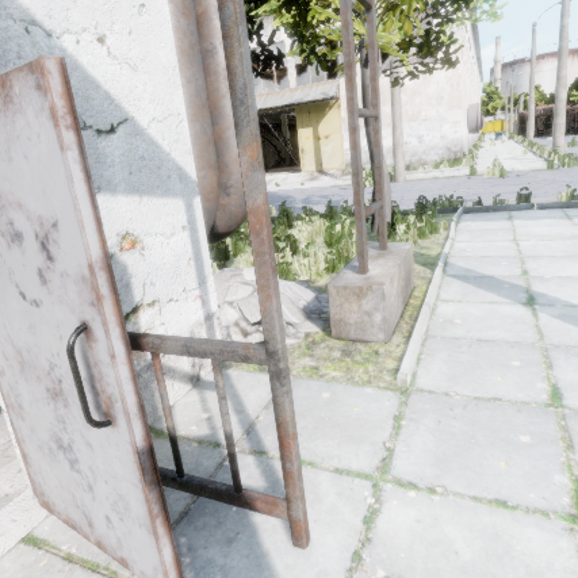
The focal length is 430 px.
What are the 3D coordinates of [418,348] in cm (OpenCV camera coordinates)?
(118, 53, 400)

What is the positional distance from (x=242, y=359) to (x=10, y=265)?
1.07m

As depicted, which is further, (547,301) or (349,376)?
(547,301)

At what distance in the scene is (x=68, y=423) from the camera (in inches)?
77.5

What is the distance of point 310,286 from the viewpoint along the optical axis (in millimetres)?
6237

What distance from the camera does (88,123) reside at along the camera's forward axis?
2751 mm

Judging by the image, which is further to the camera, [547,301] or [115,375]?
[547,301]

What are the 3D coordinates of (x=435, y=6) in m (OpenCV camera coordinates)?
(2.69, -5.23, 7.81)

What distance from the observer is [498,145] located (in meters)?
39.6

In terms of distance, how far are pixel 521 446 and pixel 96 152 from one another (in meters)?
3.30

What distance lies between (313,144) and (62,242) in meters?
26.1

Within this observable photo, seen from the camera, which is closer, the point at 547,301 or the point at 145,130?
the point at 145,130

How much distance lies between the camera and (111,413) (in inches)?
67.2

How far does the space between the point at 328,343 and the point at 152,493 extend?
2.84 meters

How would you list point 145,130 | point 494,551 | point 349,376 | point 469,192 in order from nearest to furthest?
point 494,551 < point 145,130 < point 349,376 < point 469,192

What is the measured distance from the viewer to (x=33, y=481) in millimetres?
2497

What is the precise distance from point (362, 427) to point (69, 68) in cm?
303

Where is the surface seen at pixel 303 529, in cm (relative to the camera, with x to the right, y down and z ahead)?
(7, 118, 219)

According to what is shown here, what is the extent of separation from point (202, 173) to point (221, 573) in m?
3.71

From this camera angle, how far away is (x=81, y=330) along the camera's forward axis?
5.18ft

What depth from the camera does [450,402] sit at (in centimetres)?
325

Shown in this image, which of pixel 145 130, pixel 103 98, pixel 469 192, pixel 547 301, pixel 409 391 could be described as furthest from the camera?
pixel 469 192

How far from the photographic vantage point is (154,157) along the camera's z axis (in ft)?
10.9
